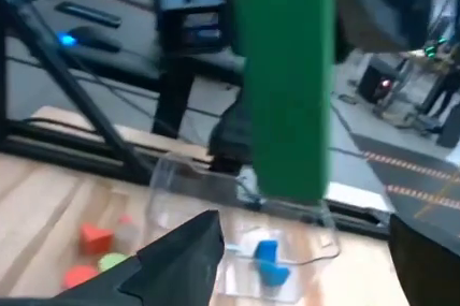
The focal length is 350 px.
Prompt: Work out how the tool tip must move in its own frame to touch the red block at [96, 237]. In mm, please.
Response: Left by 238mm, then down by 181mm, then forward by 278mm.

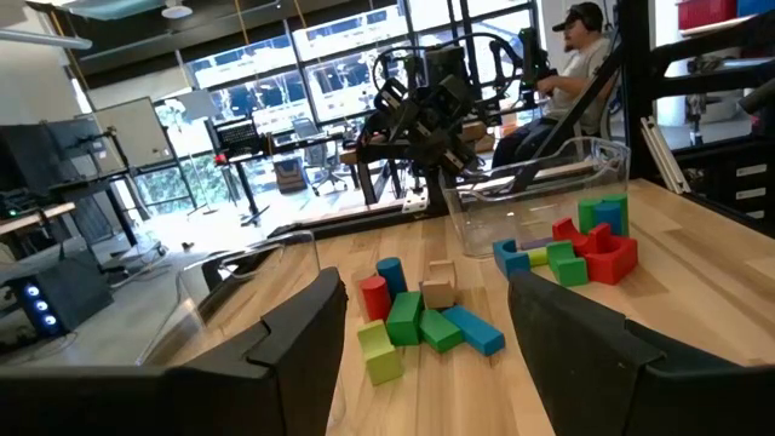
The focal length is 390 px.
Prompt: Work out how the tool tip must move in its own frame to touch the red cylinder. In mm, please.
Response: Left by 25mm, then down by 173mm, then forward by 275mm.

